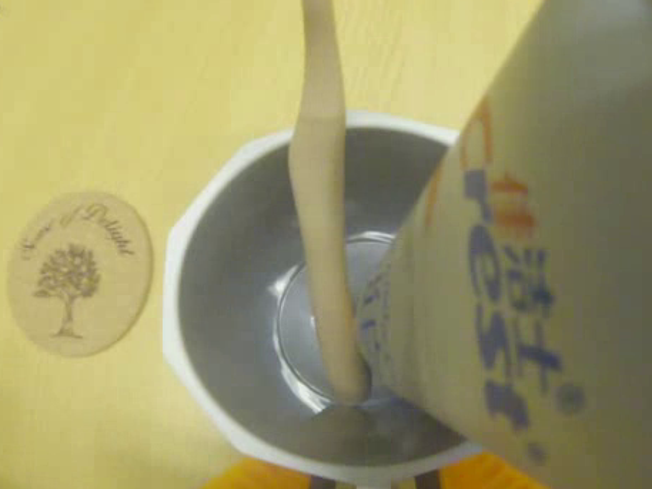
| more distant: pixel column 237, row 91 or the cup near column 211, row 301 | pixel column 237, row 91 |
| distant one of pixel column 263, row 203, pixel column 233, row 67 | pixel column 233, row 67 |
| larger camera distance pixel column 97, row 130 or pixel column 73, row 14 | pixel column 73, row 14 |
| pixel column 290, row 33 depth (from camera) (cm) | 25 |
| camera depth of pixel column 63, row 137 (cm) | 24 |
